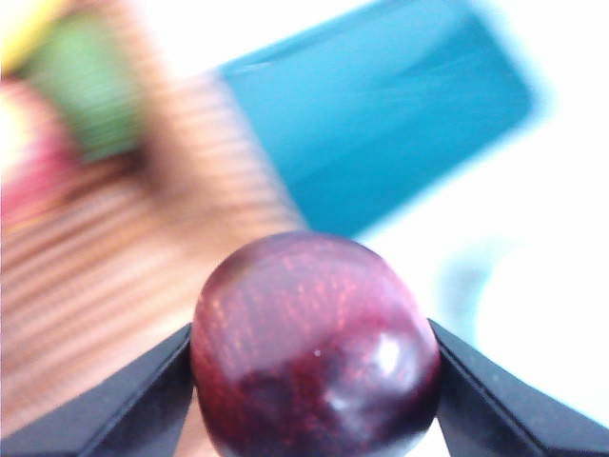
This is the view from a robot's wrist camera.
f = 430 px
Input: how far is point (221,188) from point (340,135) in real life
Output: 5.1 inches
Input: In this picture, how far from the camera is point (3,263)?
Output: 9.7 inches
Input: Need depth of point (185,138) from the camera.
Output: 8.7 inches
